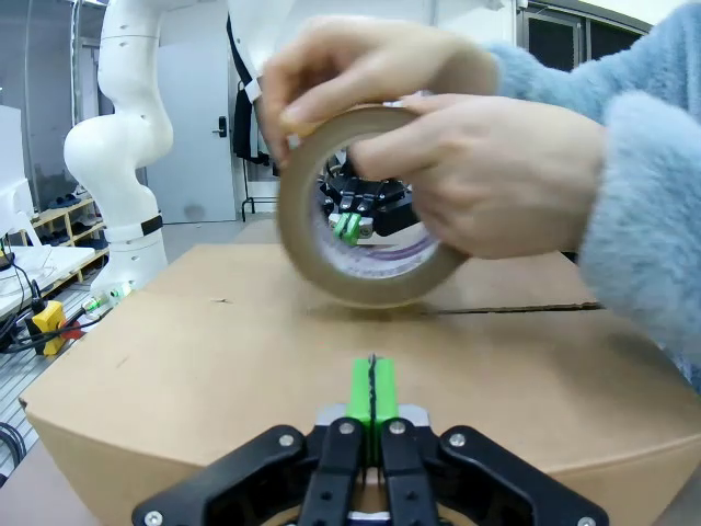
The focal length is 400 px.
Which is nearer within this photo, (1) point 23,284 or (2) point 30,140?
(1) point 23,284

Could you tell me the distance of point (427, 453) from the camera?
0.100 metres

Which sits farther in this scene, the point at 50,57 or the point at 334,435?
the point at 50,57

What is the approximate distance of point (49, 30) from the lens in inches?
88.93

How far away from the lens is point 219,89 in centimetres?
317.5

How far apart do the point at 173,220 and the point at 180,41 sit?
1.755m

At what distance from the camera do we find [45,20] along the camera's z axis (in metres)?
2.169

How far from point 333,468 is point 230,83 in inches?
143.68

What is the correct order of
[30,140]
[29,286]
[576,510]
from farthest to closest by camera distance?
[30,140] → [29,286] → [576,510]

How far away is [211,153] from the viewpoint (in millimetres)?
3406

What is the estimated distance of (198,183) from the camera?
11.545 feet

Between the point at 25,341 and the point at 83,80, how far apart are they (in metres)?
3.343

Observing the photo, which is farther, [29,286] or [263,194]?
[263,194]

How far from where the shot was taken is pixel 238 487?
0.085 metres

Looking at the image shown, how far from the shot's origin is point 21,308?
2.301ft

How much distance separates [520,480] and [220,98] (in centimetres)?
369.1

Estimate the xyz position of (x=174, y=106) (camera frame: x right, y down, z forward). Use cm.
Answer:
(-153.7, -154.9, 325.5)

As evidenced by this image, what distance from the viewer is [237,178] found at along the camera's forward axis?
3.472 meters

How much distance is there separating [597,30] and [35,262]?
425.0cm

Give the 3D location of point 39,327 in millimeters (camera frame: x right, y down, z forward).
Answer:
(-578, 102, 607)

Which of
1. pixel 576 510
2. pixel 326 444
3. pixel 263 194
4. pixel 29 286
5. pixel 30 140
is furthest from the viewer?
pixel 263 194

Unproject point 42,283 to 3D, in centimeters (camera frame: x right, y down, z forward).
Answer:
(-73.0, 2.2, 78.2)
